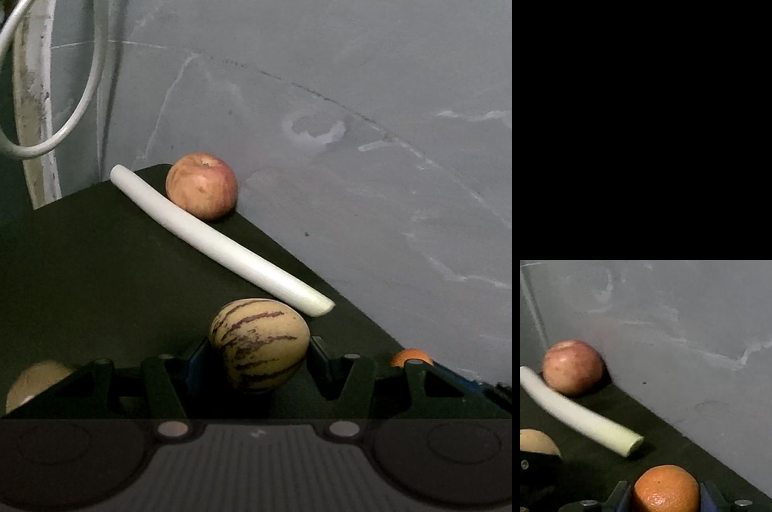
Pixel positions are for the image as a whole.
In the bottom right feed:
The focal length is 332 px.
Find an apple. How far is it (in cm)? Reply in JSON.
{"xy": [573, 367], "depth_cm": 33.4}
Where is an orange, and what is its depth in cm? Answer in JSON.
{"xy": [667, 495], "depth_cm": 14.1}
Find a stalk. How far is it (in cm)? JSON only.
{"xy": [578, 417], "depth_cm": 27.8}
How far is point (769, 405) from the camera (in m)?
0.17
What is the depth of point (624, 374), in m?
0.33
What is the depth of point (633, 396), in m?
0.34
